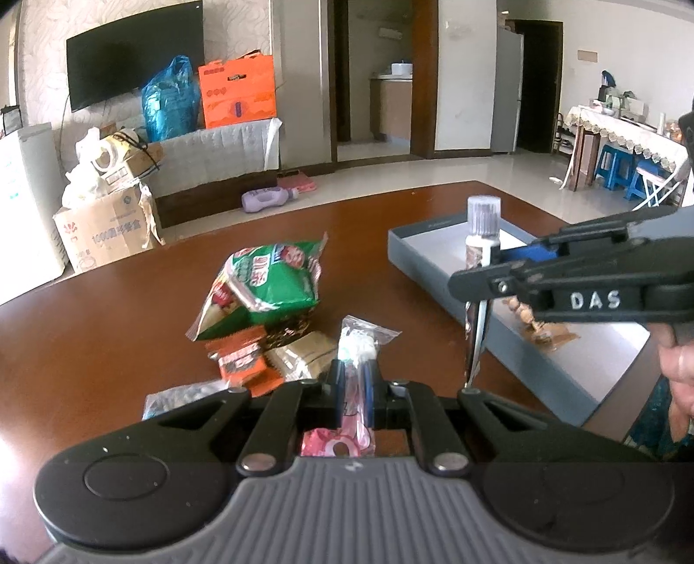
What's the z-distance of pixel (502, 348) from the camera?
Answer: Approximately 25.8 cm.
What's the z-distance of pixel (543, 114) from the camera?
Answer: Approximately 357.2 cm.
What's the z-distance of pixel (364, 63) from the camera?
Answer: Approximately 323.1 cm.
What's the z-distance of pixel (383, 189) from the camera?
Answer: Approximately 204.8 cm.
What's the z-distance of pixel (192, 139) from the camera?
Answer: Approximately 150.3 cm.
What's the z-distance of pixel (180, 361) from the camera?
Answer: Approximately 27.6 cm.
